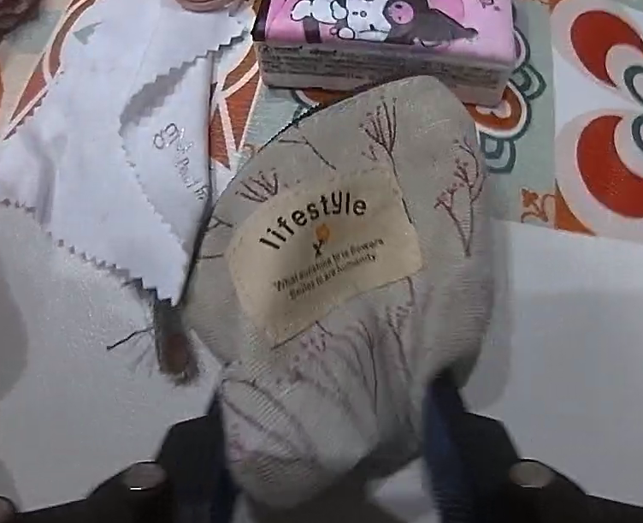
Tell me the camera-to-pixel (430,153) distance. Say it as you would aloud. Eleven centimetres.
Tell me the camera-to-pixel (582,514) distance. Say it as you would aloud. Six centimetres.
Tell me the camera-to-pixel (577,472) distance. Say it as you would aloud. Twelve centimetres.
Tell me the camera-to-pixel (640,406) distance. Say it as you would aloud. Twelve centimetres.
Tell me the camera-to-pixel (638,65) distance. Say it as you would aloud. Fifteen centimetres.
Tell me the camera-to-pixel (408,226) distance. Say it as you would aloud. Eleven centimetres.
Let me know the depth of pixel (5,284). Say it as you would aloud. Fourteen centimetres.
